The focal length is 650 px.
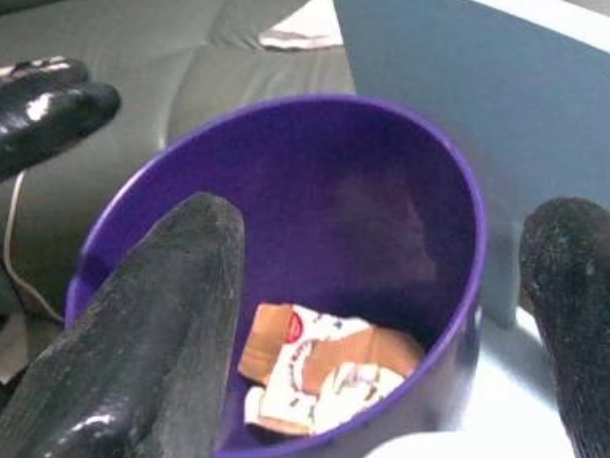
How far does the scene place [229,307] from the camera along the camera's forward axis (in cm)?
8.8

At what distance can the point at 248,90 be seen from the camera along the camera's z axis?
0.81 m

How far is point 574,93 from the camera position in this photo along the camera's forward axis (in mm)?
411

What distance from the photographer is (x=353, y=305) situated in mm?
660

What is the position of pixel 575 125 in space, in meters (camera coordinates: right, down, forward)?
(0.181, -0.070, 0.425)

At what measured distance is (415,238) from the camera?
55.0 centimetres

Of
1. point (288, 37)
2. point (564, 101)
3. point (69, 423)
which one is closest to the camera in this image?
point (69, 423)

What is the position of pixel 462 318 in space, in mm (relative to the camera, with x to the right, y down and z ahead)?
(84, 47, 347)

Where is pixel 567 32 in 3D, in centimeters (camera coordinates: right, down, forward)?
(16.2, -12.2, 38.9)

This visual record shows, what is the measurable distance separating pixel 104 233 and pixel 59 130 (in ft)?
0.68

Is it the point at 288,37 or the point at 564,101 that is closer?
the point at 564,101

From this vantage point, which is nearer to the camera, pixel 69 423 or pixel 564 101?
pixel 69 423

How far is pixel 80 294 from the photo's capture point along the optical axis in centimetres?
44.7

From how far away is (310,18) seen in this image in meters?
0.87

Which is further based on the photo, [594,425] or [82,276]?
[82,276]

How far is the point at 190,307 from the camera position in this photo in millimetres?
71

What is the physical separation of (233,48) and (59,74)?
2.034ft

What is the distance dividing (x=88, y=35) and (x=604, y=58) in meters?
0.87

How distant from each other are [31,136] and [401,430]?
238mm

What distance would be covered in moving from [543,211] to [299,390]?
53.5 cm

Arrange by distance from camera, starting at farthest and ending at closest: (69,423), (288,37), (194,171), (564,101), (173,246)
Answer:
(288,37)
(194,171)
(564,101)
(173,246)
(69,423)

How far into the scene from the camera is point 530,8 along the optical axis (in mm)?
411

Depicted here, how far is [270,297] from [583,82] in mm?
354
